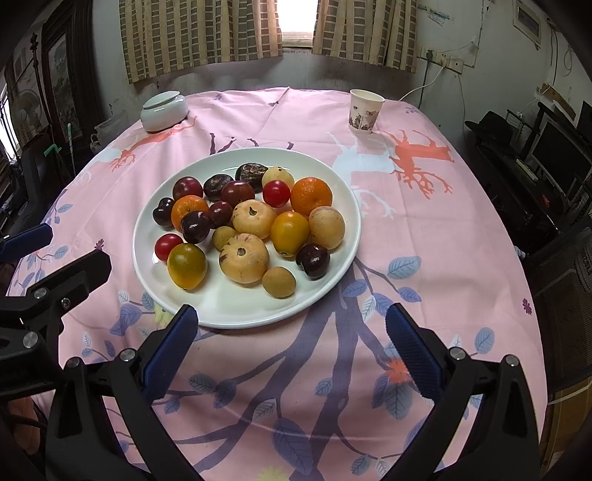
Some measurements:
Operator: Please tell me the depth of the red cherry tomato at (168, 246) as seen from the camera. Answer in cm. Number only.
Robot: 20.2
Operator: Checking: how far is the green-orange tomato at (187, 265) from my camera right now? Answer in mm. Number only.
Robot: 185
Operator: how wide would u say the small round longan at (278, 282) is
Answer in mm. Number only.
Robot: 29
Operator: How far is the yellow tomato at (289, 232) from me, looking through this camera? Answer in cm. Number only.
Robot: 20.9
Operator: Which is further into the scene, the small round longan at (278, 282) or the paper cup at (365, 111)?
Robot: paper cup
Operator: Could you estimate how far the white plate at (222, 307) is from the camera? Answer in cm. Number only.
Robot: 19.2
